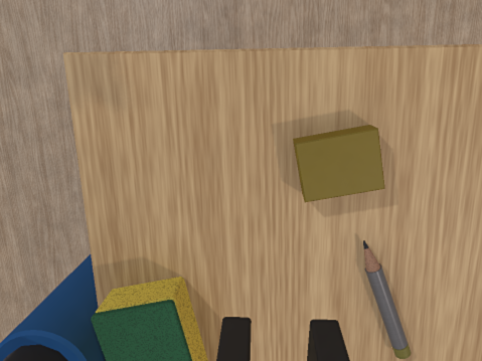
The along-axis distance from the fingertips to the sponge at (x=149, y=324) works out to 123mm.
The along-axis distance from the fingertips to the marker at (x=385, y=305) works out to 146mm.
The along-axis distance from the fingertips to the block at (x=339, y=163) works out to 143mm.
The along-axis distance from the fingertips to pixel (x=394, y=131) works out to 167mm.
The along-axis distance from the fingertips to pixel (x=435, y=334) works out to 158mm.
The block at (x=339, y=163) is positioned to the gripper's right.
